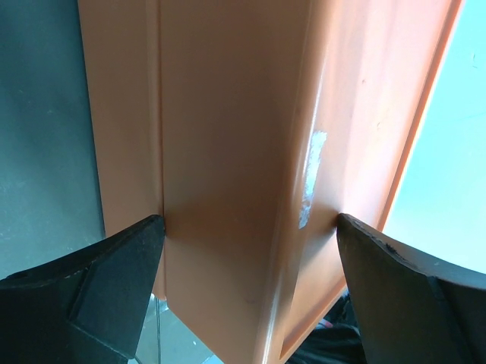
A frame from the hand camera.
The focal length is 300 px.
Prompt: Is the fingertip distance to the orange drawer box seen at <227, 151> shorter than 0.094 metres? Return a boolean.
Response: true

